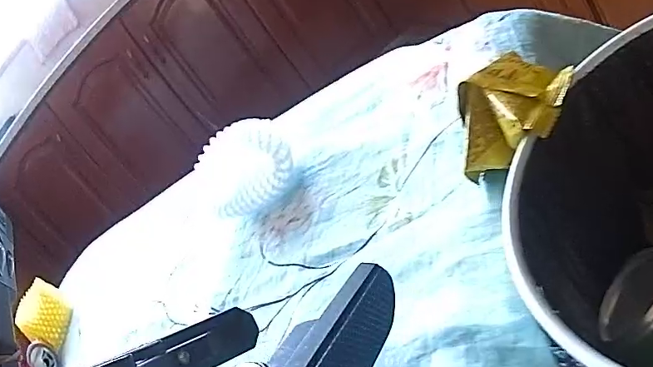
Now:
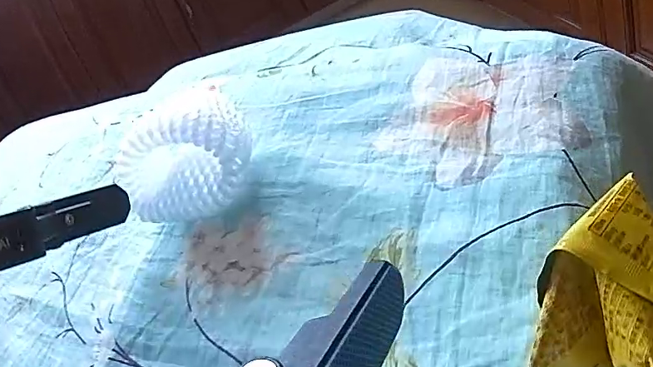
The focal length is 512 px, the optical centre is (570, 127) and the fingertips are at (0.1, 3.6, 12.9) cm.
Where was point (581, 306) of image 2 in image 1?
[486, 119]
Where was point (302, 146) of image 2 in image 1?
[327, 138]
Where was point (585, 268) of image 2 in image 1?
[481, 96]
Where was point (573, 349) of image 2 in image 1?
[491, 149]
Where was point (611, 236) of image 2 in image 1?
[492, 72]
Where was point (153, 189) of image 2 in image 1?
[226, 193]
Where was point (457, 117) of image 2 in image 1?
[424, 79]
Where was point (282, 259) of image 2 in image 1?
[324, 201]
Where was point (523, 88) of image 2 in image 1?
[465, 47]
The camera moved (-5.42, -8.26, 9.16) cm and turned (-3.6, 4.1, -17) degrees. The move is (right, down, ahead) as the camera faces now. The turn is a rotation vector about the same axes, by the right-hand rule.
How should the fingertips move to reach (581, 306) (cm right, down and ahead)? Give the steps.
Match in image 1: (486, 119)
Lens distortion: small
With the camera's turn undone = (486, 119) rotated by (3.6, -4.1, 17) degrees = (459, 57)
Disparity in y = 57 − 306 = -249 px
Pixels from centre = 57 − 127 = -70 px
Depth = (focal length × move down − pixels from centre × move ahead) / disparity = (512 × (-8.26) − (-70) × 9.16) / (-249) = (-4229.12 − (-641.2)) / (-249) = -3587.92 / (-249) = 14.4 cm
Right of the camera ≈ 0.3 cm
Down from the camera ≈ 5.3 cm
From the fingertips = (right, down, depth) − fingertips = (0.3, 5.3, 14.4) − (0.1, 3.6, 12.9) = (0.2, 1.7, 1.5) cm
If I closed now, would that point be between the fingertips? no
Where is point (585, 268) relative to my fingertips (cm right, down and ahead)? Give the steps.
Match in image 1: (481, 96)
Lens distortion: small
With the camera's turn undone = (481, 96) rotated by (3.6, -4.1, 17) degrees = (461, 33)
Disparity in y = 33 − 268 = -235 px
Pixels from centre = 33 − 127 = -94 px
Depth = (focal length × move down − pixels from centre × move ahead) / disparity = (512 × (-8.26) − (-94) × 9.16) / (-235) = (-4229.12 − (-861.04)) / (-235) = -3368.08 / (-235) = 14.3 cm
Right of the camera = (x − centre x) × depth / focal length = (585 − 570) × 14.3 / 512 = 0.4 cm
Down from the camera = (y − centre y) × depth / focal length = (268 − 127) × 14.3 / 512 = 3.9 cm
From the fingertips = (right, down, depth) − fingertips = (0.4, 3.9, 14.3) − (0.1, 3.6, 12.9) = (0.3, 0.3, 1.4) cm
If I closed now, would that point be between the fingertips? maybe
